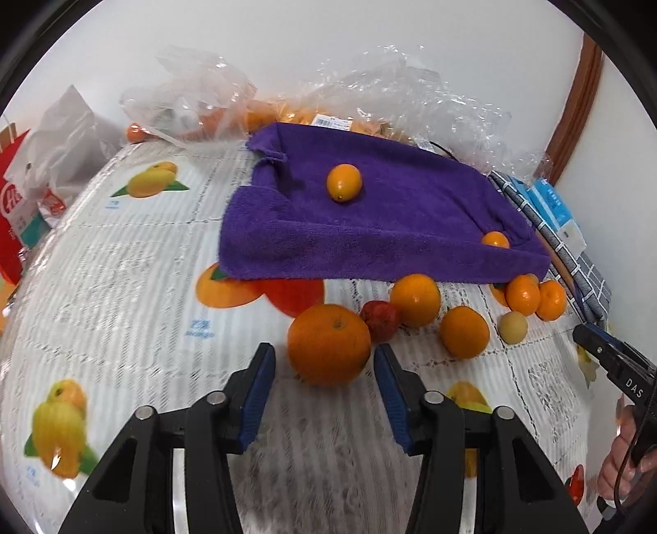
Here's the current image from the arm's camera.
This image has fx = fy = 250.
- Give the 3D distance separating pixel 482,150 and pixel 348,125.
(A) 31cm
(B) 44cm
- (A)
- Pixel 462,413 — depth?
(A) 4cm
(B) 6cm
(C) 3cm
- (B)
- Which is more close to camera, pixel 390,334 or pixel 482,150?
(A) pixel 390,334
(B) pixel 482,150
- (A)
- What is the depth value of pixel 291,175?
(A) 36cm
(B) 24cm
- (B)
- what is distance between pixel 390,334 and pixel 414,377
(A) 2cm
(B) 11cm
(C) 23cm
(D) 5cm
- (D)
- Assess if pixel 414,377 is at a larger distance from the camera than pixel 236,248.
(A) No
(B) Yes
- (A)
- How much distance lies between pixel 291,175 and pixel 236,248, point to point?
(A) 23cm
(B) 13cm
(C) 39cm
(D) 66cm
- (B)
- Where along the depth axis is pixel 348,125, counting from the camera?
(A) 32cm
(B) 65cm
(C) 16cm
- (A)
